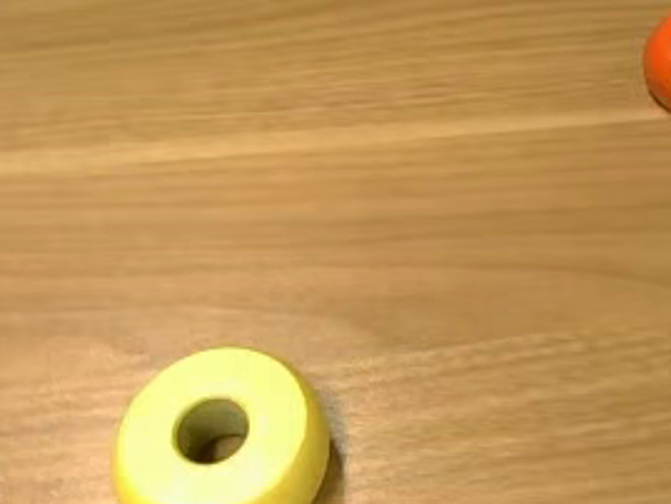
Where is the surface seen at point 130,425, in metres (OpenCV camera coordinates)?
(-0.045, 0.038, 0.230)

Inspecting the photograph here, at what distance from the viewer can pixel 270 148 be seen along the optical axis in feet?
1.031

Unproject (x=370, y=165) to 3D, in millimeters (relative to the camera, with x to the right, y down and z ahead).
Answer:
(11, -27, 303)

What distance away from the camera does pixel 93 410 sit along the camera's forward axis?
25.9cm

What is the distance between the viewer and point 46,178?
1.046 ft

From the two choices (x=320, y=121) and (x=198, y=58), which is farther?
(x=198, y=58)

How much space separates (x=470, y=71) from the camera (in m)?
0.327

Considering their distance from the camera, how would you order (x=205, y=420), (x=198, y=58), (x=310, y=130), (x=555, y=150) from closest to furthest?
(x=205, y=420) → (x=555, y=150) → (x=310, y=130) → (x=198, y=58)

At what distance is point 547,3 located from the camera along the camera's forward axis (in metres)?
0.347

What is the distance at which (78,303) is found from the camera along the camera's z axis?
0.283m

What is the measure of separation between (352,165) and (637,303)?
9.7 centimetres

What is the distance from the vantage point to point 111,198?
0.309 metres

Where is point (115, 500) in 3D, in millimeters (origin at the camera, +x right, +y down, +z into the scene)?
(-50, 57, 242)

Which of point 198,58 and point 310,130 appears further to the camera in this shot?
point 198,58

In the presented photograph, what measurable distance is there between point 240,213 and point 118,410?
7.0 centimetres

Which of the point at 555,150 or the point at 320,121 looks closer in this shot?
the point at 555,150

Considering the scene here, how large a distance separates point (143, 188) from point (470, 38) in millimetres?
124

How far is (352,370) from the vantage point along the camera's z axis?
25.6 centimetres

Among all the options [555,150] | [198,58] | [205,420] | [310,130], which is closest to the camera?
[205,420]

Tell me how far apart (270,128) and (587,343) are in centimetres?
12.8

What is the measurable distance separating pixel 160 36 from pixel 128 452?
185 mm

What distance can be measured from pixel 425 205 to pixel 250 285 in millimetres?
56

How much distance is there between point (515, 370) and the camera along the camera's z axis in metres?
0.249
